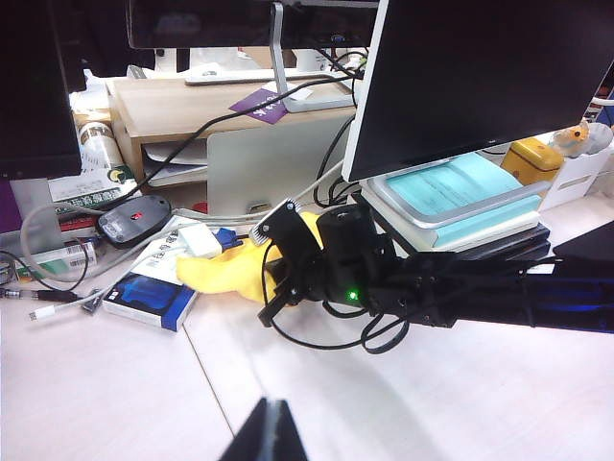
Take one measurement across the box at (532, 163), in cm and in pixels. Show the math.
True size ≈ 9.4 cm
Edge pixels: (509, 149), (554, 176)
Size in the image = √((554 - 509)² + (176 - 149)²) = 52 px
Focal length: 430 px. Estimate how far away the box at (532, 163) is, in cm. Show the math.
Depth = focal length × true size / size in the image = 430 × 9.4 / 52 = 77.7 cm
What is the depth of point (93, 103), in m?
0.80
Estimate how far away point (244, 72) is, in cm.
88.1
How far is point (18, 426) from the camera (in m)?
0.43
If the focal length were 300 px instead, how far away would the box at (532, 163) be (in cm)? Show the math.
Depth = focal length × true size / size in the image = 300 × 9.4 / 52 = 54.2 cm
